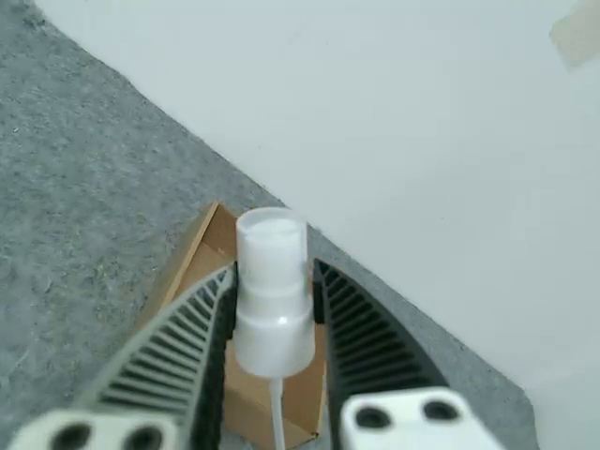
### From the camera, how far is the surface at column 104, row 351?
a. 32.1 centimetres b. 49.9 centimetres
a.

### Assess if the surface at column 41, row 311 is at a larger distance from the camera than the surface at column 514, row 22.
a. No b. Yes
a.

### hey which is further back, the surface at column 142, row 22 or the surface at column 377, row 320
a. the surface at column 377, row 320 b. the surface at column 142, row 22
b.

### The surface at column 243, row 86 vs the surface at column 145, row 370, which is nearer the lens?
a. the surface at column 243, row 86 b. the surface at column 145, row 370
b.

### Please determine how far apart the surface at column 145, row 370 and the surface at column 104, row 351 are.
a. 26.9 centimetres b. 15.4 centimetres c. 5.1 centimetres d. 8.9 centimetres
a.

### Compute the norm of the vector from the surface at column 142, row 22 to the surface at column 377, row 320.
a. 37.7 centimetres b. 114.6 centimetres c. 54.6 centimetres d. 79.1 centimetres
c.

